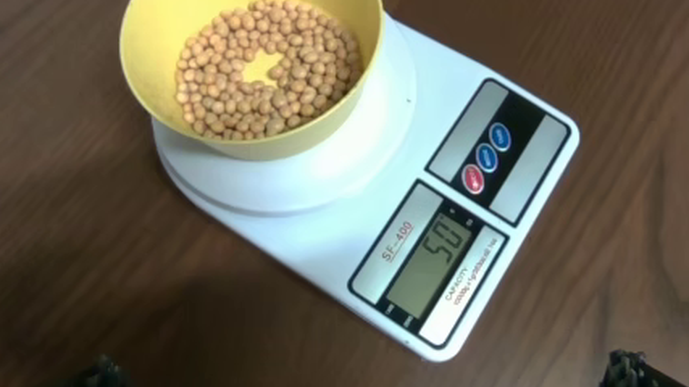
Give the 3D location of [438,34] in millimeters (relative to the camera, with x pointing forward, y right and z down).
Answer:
(327, 59, -99)

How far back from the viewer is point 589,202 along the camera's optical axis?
0.28 meters

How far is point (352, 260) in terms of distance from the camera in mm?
256

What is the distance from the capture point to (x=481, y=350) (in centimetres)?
25.5

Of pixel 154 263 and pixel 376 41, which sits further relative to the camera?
pixel 154 263

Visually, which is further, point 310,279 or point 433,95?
point 433,95

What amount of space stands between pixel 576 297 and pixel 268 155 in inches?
6.66

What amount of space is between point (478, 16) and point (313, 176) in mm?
162

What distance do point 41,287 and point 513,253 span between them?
0.25 m

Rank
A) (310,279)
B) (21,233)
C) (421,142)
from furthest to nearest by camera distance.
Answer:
(21,233), (421,142), (310,279)

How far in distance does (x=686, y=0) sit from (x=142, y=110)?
1.138 feet

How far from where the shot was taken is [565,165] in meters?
0.27

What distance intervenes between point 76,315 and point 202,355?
0.07 metres

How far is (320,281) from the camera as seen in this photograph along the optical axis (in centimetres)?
25.3

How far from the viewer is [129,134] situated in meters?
0.32

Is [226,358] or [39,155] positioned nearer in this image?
[226,358]

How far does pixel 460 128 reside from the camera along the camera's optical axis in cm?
27.8

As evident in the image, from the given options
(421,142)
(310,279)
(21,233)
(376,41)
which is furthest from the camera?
(21,233)

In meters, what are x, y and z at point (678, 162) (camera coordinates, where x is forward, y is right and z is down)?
(0.284, 0.187, -0.018)

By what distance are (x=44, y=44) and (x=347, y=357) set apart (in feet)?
0.92

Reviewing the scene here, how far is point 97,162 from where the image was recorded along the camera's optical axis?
312mm

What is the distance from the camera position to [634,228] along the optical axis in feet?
0.89

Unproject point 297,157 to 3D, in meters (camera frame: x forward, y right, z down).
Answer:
(0.255, -0.022, -0.017)
